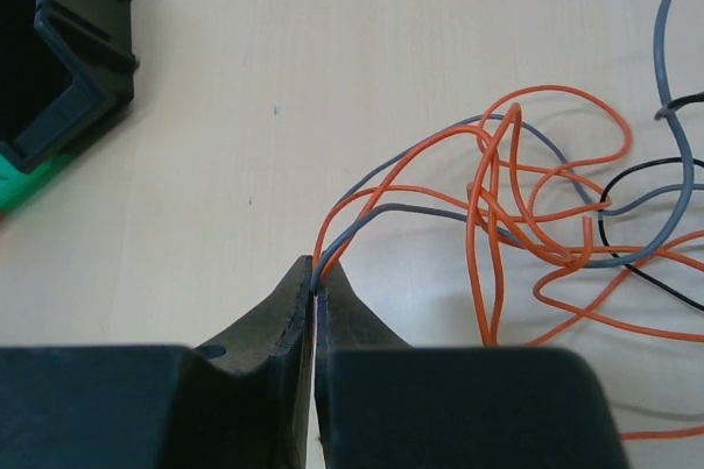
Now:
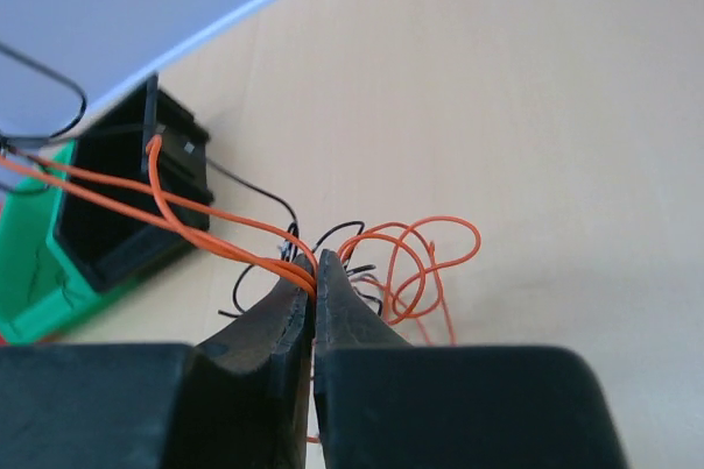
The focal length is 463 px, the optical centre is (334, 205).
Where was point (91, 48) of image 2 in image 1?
out of view
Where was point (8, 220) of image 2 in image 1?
out of view
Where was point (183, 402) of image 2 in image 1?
on the gripper
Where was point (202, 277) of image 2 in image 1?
[126, 152]
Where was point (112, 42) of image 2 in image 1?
out of view
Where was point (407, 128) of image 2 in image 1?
out of view
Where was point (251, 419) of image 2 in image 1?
on the gripper
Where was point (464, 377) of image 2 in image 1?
on the gripper
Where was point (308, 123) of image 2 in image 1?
out of view
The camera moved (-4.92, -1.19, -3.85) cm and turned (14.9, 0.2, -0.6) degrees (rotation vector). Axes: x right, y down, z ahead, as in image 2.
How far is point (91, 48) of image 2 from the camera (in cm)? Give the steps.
Match in image 1: out of view, so can't triangulate
Estimated depth: about 66.3 cm
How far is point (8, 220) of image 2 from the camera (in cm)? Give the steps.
Match in image 1: out of view, so can't triangulate
Estimated depth: about 51.0 cm
